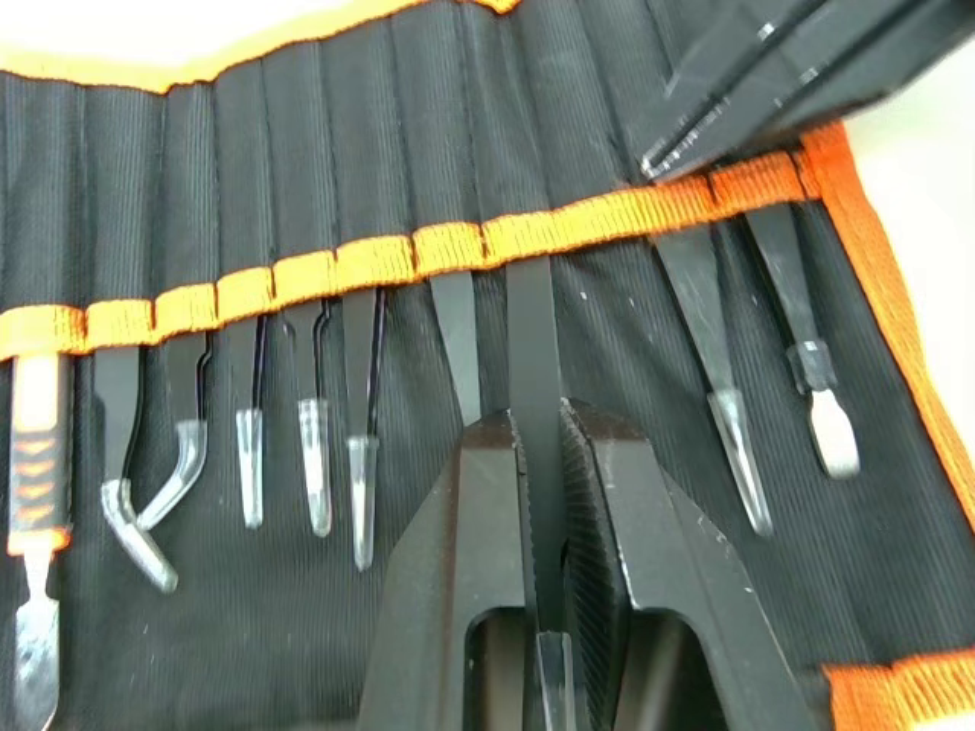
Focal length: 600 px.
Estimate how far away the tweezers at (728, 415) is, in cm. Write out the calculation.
Physical size ~ 5.7 cm
Edges: (680, 234), (760, 532)
Size in pixels = sqrt((760 - 680)**2 + (532 - 234)**2) = 309 px
Distance from the camera = focal length * physical size / size in pixels = 600 * 5.7 / 309 = 11.1 cm
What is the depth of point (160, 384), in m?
0.132
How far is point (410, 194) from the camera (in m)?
0.127
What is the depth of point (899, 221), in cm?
11.1
